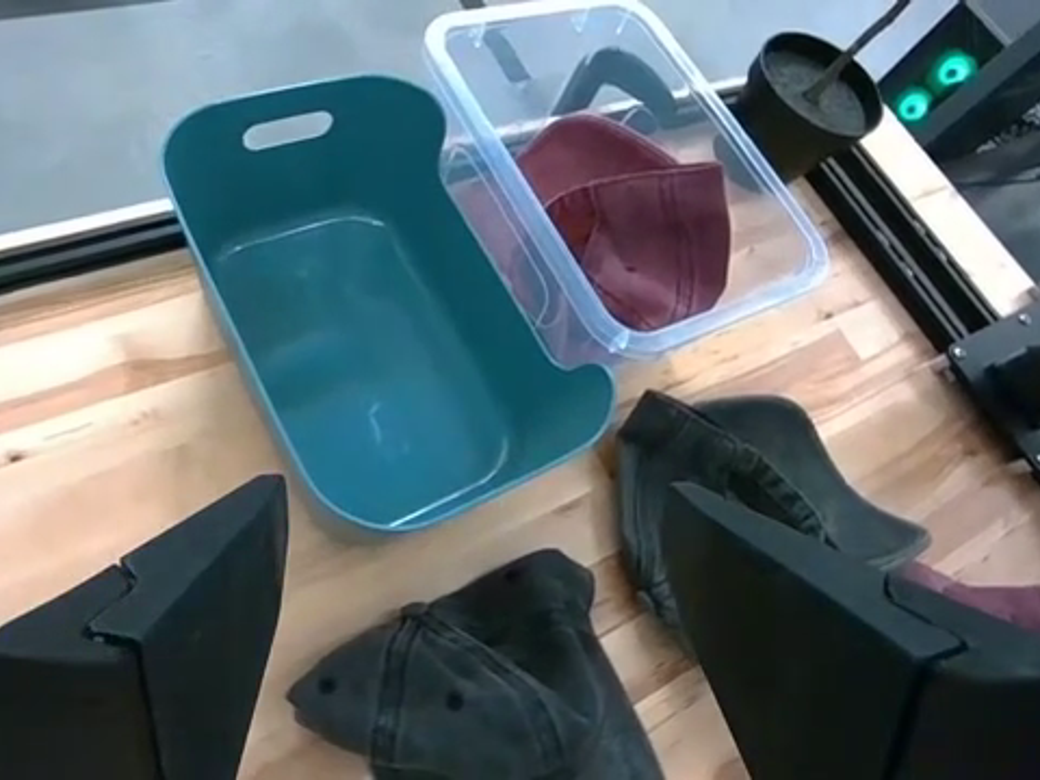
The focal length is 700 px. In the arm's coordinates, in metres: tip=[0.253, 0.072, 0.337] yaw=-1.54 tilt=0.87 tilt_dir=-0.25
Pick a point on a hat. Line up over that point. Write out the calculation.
Hat: pixel (469, 694)
Spot straight below the gripper: (270, 693)
Gap right in the image ≈ 0.091 m
Gap up in the image ≈ -0.005 m
Image right, in the arm's axes = (cos(yaw), sin(yaw)) = (cos(-1.54), sin(-1.54)) = (0.031, -1.000)
Image up, in the arm's axes = (-sin(yaw), cos(yaw)) = (1.000, 0.031)
Move = gap right · image right + gap up · image up = 0.091 · (0.031, -1.000) + (-0.005) · (1.000, 0.031) = (-0.002, -0.091) m
New position = tip + move = (0.253, 0.072) + (-0.002, -0.091) = (0.251, -0.019) m
Distance to move = √((-0.002)² + (-0.091)²) = 0.091 m
Lined up before the move (within 0.02 m)? 0.091 ≥ 0.02, so no
